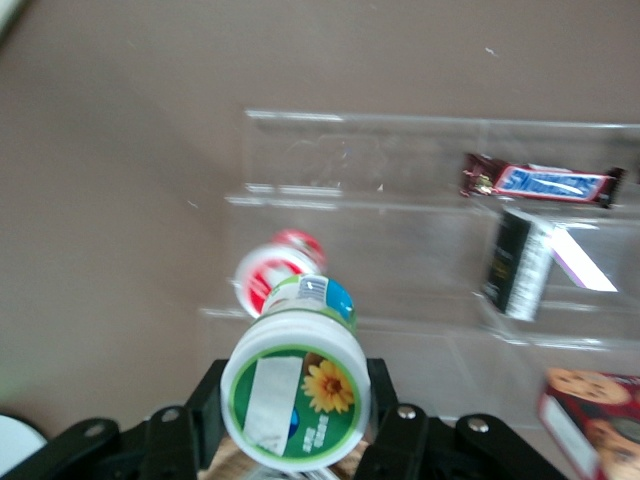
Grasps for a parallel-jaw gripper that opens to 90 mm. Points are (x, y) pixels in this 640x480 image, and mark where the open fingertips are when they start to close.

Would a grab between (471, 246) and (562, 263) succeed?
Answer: Yes

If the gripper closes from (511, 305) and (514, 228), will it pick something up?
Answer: No

